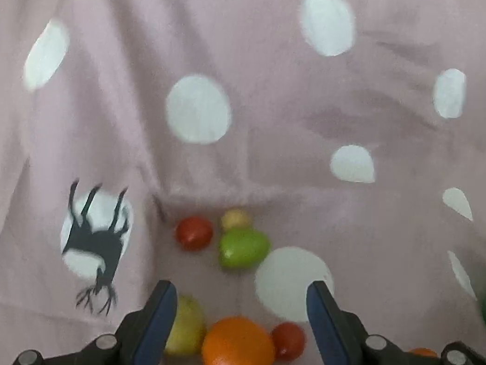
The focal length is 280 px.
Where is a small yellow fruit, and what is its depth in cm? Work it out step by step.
Pixel: (236, 218)
Opposite edges: (220, 222), (250, 216)
Size in the image = sqrt((250 - 220)**2 + (222 - 216)**2) = 31 px
Physical size ~ 2.6 cm
Depth = focal length * physical size / size in the image = 280 * 2.6 / 31 = 23.5 cm
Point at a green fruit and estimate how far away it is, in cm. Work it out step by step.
Pixel: (243, 247)
Opposite edges: (244, 227), (244, 268)
Size in the image = 268 - 227 = 41 px
Physical size ~ 3.1 cm
Depth = focal length * physical size / size in the image = 280 * 3.1 / 41 = 21.2 cm
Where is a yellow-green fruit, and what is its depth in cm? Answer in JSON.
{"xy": [189, 327], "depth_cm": 16.1}
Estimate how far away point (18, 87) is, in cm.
18.9
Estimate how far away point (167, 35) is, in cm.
21.9
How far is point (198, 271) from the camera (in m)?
0.22
